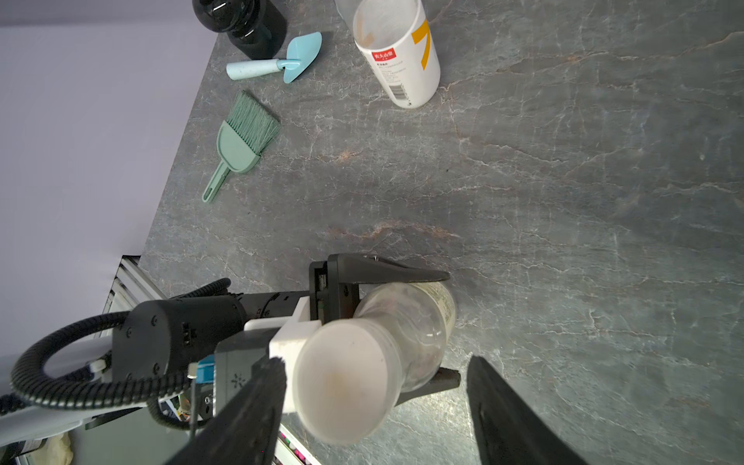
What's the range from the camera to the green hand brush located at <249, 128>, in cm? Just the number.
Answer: 44.2
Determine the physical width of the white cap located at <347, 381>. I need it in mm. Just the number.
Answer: 41
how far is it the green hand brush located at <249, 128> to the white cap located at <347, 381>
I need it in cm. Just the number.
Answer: 45.1
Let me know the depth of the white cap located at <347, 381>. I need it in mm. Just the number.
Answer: 96
